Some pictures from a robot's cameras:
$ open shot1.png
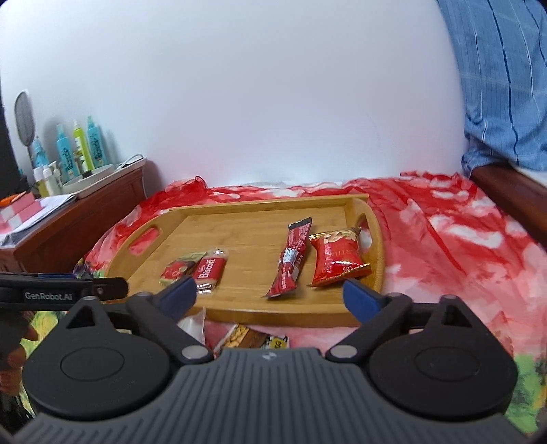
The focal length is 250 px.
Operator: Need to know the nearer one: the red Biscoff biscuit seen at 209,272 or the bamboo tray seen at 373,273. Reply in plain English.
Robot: Of the red Biscoff biscuit seen at 209,272 and the bamboo tray seen at 373,273, the lower depth value goes to the bamboo tray.
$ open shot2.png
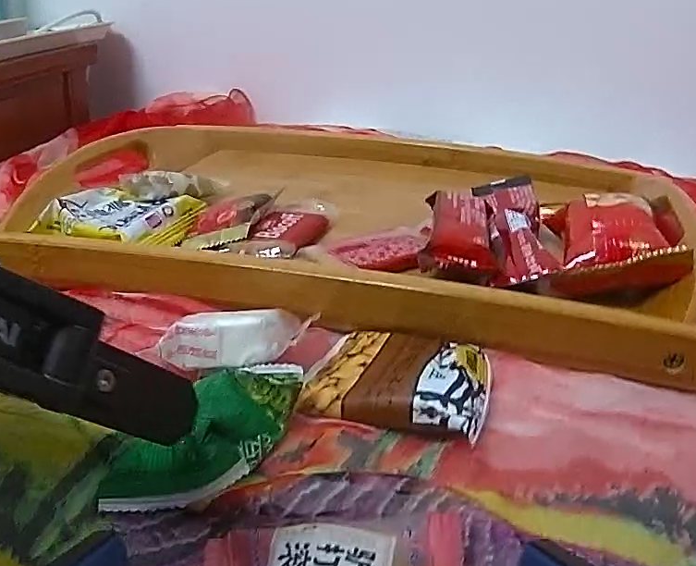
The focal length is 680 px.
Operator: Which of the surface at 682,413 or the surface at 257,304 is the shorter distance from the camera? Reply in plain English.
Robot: Of the surface at 682,413 and the surface at 257,304, the lower depth value goes to the surface at 682,413.
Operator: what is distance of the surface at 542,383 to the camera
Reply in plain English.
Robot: Looking through the camera, the surface at 542,383 is about 24.7cm away.
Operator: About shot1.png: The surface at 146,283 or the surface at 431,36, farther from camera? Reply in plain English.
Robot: Comparing the surface at 146,283 with the surface at 431,36, the object at greater depth is the surface at 431,36.
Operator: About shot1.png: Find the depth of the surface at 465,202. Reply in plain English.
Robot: The camera is separated from the surface at 465,202 by 40.2cm.
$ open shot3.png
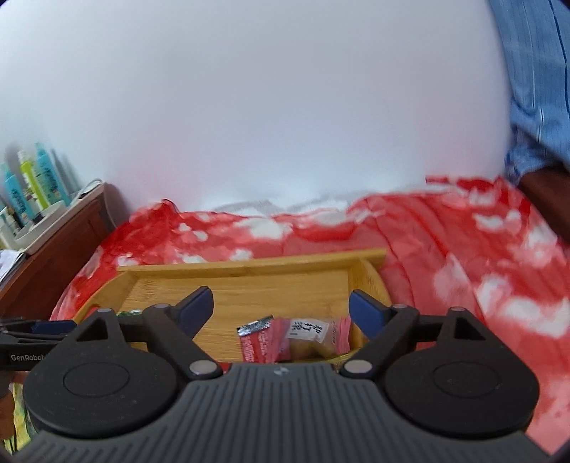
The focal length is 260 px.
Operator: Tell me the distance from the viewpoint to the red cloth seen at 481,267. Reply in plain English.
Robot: From where the picture was taken, the red cloth seen at 481,267 is about 23.5cm away.
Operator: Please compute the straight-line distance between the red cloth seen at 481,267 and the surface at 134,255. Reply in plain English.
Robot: The segment joining the red cloth seen at 481,267 and the surface at 134,255 has a length of 54.2cm.
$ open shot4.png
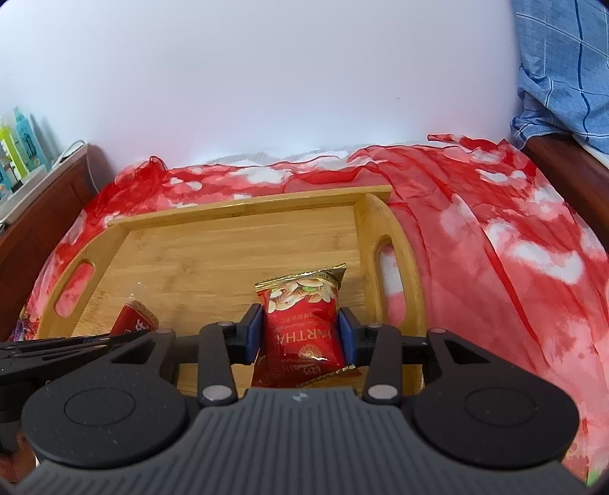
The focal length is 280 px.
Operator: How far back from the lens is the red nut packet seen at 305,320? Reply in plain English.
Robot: The red nut packet seen at 305,320 is at a depth of 12.3cm.
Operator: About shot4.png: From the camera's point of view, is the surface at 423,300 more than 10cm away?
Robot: Yes
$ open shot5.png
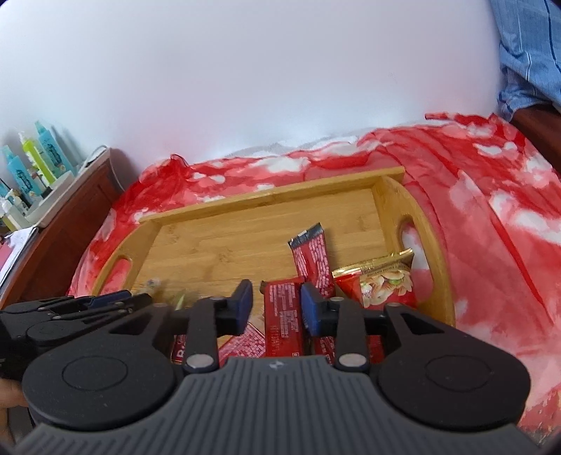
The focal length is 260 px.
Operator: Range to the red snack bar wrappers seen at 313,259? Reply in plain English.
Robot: The red snack bar wrappers seen at 313,259 sits 22.0cm from the camera.
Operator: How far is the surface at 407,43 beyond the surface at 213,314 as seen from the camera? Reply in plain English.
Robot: The surface at 407,43 is farther from the camera than the surface at 213,314 by 28.3cm.
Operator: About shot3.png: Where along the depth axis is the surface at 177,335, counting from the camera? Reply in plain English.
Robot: Seen from the camera, the surface at 177,335 lies at a depth of 7.0cm.
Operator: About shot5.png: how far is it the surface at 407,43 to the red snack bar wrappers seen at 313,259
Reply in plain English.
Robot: The 3D distance between the surface at 407,43 and the red snack bar wrappers seen at 313,259 comes to 45.3cm.
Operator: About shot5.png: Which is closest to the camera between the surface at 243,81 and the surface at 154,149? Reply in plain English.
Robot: Between the surface at 243,81 and the surface at 154,149, the lens is nearest to the surface at 243,81.
